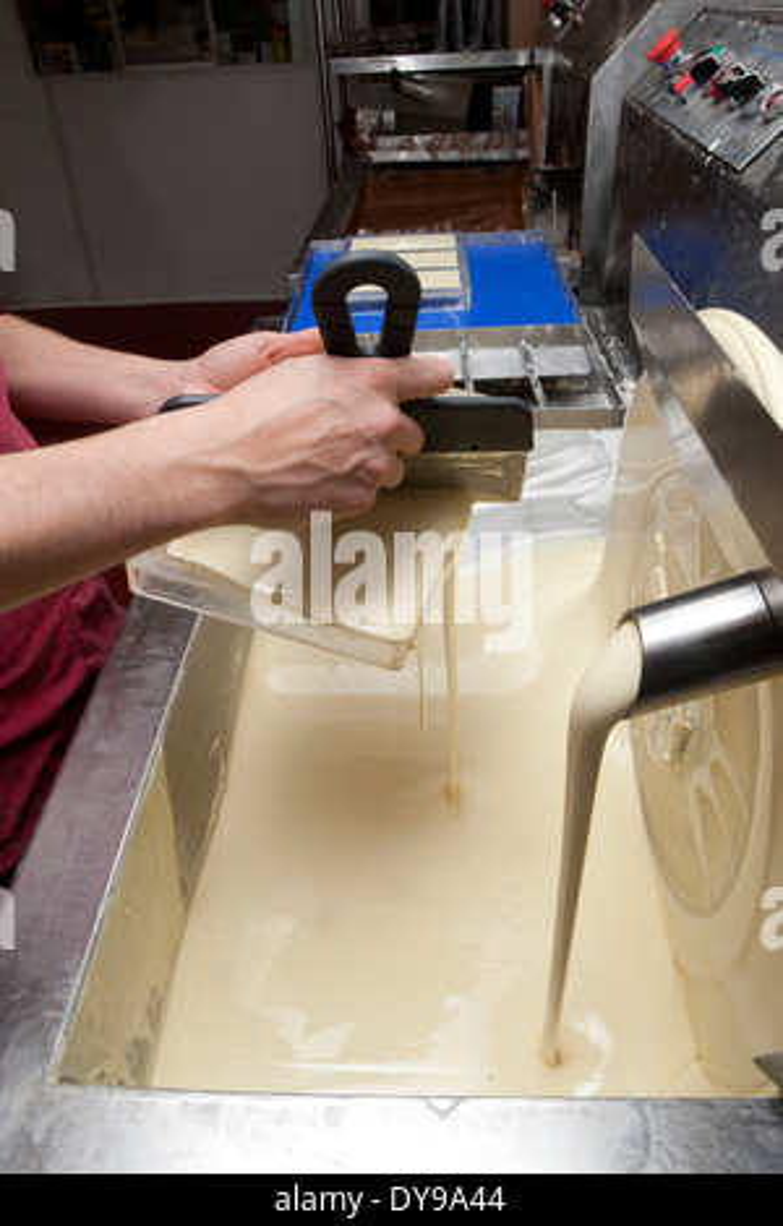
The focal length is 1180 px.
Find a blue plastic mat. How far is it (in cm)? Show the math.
Location: (494, 285)
Edge pixels: (293, 301), (567, 283)
Apparent size = sqrt((567 - 293)^2 + (301 - 283)^2) = 275 px
Physical size: about 31.2 cm
Distance = focal length * physical size / apparent size = 1180 * 31.2 / 275 = 133.9 cm
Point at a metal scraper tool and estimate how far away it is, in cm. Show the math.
Location: (447, 418)
Edge pixels: (319, 275), (520, 494)
Apparent size = sqrt((520 - 319)^2 + (494 - 275)^2) = 297 px
Physical size: about 17.7 cm
Distance = focal length * physical size / apparent size = 1180 * 17.7 / 297 = 70.3 cm
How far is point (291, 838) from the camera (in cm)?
88.2
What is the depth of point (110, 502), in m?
0.655
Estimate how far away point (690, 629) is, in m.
0.567
